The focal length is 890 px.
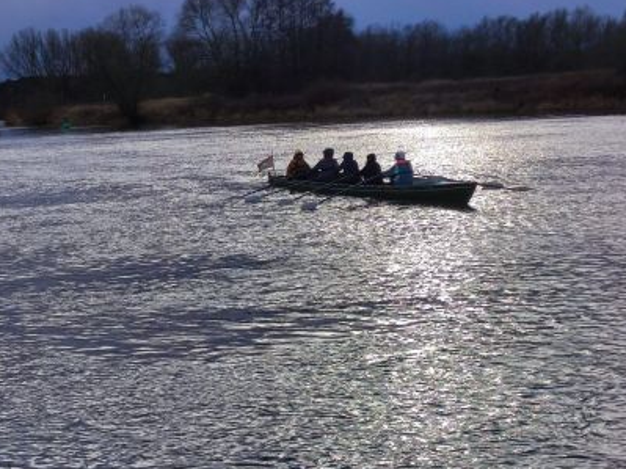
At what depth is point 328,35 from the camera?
251 feet

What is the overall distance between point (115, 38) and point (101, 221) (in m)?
51.1

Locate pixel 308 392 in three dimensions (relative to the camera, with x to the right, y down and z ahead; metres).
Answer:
(-0.04, 1.31, 7.41)

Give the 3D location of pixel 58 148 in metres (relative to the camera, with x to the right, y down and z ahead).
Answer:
(-11.54, -3.92, 40.18)

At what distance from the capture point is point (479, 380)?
7.53 m

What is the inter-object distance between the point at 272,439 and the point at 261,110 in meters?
55.0

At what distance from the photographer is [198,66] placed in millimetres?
72016

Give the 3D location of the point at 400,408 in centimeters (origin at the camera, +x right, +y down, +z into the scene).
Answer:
(68, 136, 702)

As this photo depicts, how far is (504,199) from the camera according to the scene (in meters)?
17.7

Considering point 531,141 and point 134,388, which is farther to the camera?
point 531,141

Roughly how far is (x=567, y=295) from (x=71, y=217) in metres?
10.9

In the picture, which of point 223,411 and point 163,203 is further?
point 163,203

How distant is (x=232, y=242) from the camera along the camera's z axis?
1436cm

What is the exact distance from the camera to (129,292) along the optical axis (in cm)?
1110

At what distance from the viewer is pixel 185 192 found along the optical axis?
836 inches

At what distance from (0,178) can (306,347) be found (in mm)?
21133

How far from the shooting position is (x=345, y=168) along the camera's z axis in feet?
64.6

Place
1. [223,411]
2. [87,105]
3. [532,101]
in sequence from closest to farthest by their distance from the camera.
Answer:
[223,411] < [532,101] < [87,105]

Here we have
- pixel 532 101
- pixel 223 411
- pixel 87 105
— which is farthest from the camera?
pixel 87 105

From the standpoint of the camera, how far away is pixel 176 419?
696 cm

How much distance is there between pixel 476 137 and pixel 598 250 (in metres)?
22.4

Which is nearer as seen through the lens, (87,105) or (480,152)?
(480,152)

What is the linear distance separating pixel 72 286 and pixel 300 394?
17.1ft
